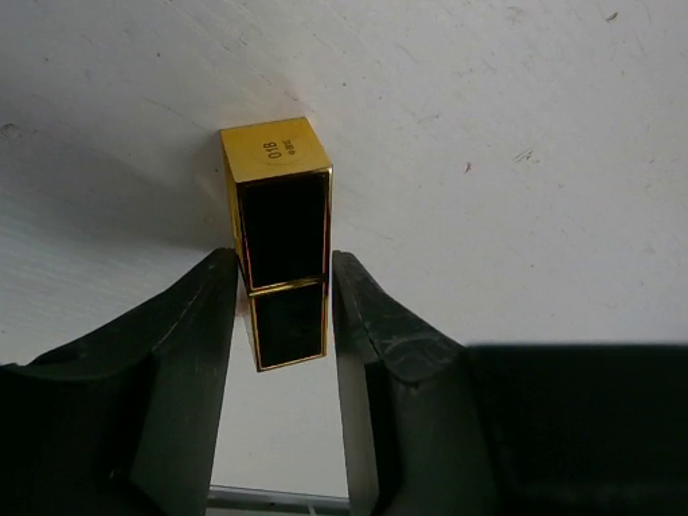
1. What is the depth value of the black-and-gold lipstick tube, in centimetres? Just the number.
12.4
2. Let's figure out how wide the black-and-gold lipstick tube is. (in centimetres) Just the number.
2.4
